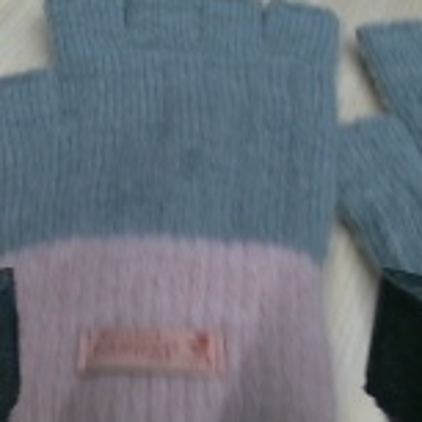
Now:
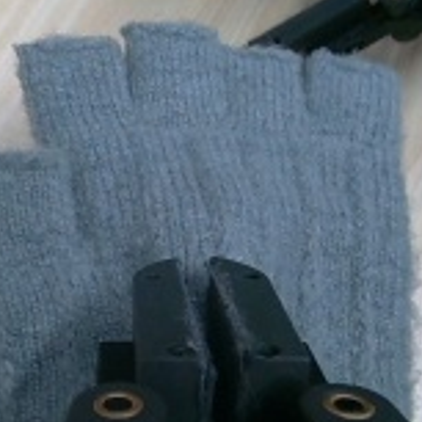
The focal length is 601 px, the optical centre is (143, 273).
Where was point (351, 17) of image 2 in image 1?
moved
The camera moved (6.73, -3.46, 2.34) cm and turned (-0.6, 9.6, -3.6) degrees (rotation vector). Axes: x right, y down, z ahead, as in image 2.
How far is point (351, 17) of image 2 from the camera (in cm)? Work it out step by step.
In image 1: it moved, so can't triangulate
Depth by eye ~ 18.1 cm
